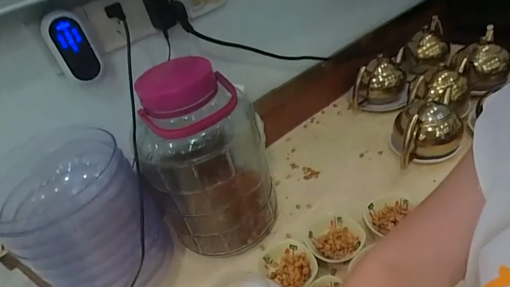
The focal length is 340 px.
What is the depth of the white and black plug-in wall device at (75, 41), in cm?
53.8
